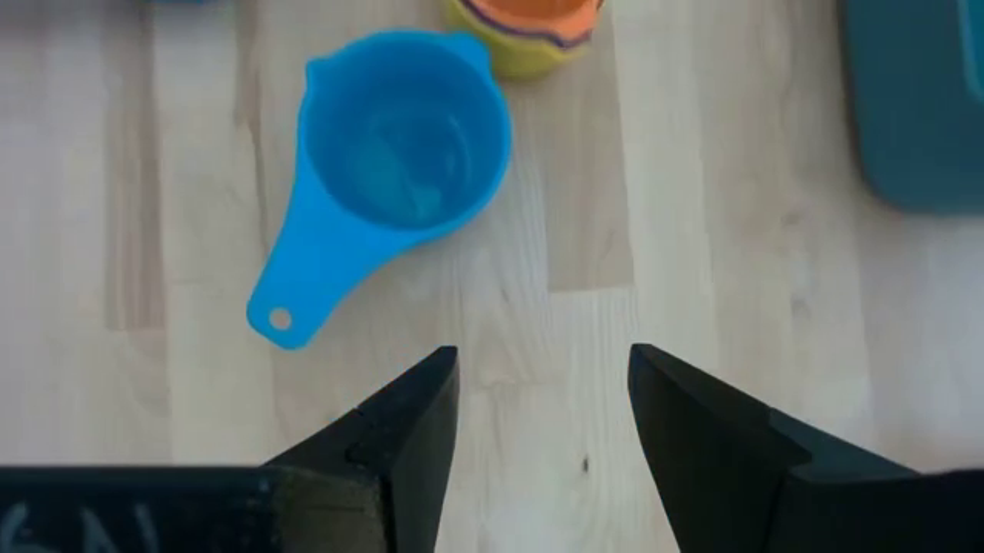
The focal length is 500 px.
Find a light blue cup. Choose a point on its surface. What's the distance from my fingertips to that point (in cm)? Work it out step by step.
Where the fingertips would meet: at (543, 364), depth ≈ 10.9 cm
Light blue cup: at (405, 135), depth ≈ 25.2 cm
Forward = object depth − fingertip depth = 25.2 − 10.9 = 14.3 cm
Right of the fingertips ≈ -5.6 cm
Down from the fingertips ≈ -9.1 cm
Total distance = √(forward² + right² + down²) = √(14.3² + (-5.6)² + (-9.1)²) = 17.9 cm
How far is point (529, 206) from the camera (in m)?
0.26
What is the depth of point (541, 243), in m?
0.26
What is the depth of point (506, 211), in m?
0.26
